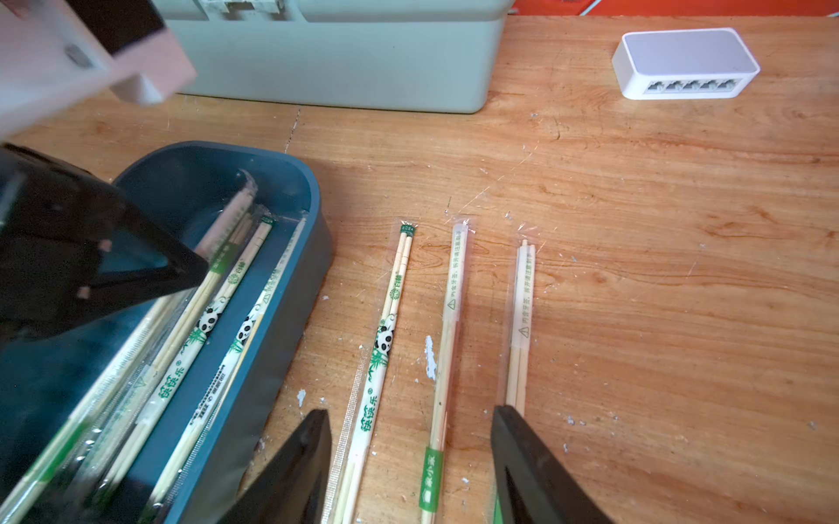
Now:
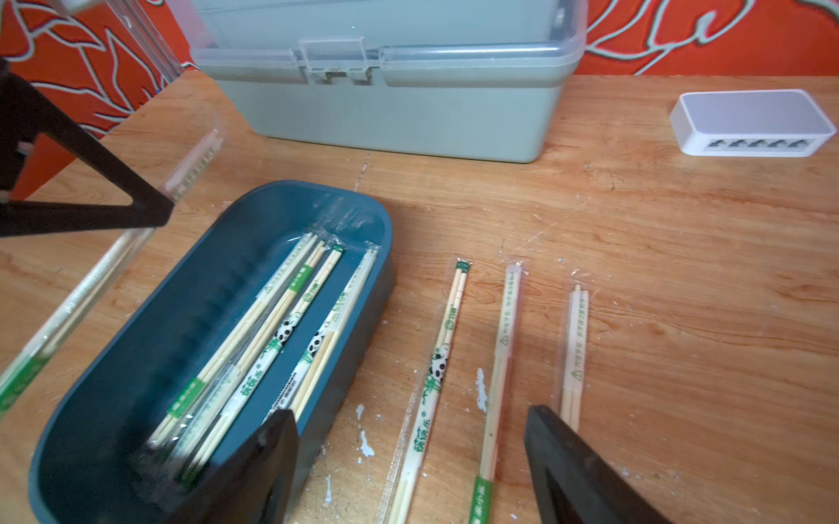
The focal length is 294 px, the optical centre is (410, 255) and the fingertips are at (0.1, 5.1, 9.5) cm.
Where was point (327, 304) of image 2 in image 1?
[257, 284]
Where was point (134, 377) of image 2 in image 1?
[22, 395]
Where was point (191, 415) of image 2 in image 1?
[98, 428]
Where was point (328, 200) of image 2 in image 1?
[245, 164]
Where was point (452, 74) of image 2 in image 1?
[380, 4]
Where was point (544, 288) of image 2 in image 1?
[492, 246]
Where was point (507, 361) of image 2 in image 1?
[455, 325]
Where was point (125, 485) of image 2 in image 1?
out of view
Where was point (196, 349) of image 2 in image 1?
[99, 352]
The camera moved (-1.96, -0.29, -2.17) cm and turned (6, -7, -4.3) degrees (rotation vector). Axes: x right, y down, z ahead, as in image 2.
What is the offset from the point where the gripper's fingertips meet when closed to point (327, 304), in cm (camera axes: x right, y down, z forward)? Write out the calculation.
In image 1: (257, 284)
Lens distortion: small
Without the rotation = (257, 284) rotated by (-6, 7, 4.3) degrees = (296, 303)
Parallax in x = 296 − 327 = -31 px
Pixels from centre = 296 − 410 = -114 px
Depth = (focal length × move right − pixels from centre × move ahead) / parallax = (294 × (-1.96) − (-114) × (-2.17)) / (-31) = (-576.24 − 247.38) / (-31) = -823.62 / (-31) = 26.6 cm
Right of the camera ≈ -7.5 cm
Down from the camera ≈ 4.1 cm
Offset = (right, down, depth) − fingertips = (-7.5, 4.1, 26.6) − (0.1, 5.1, 9.5) = (-7.6, -1.0, 17.1) cm
Would closing now pinch that exact spot? no
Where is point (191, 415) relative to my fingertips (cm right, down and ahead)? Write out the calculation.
In image 1: (98, 428)
Lens distortion: small
Without the rotation = (98, 428) rotated by (-6, 7, 4.3) degrees = (138, 427)
Parallax in x = 138 − 191 = -53 px
Pixels from centre = 138 − 410 = -272 px
Depth = (focal length × move right − pixels from centre × move ahead) / parallax = (294 × (-1.96) − (-272) × (-2.17)) / (-53) = (-576.24 − 590.24) / (-53) = -1166.48 / (-53) = 22.0 cm
Right of the camera ≈ -16.4 cm
Down from the camera ≈ 11.1 cm
Offset = (right, down, depth) − fingertips = (-16.4, 11.1, 22.0) − (0.1, 5.1, 9.5) = (-16.5, 6.0, 12.5) cm
Would closing now pinch that exact spot? no
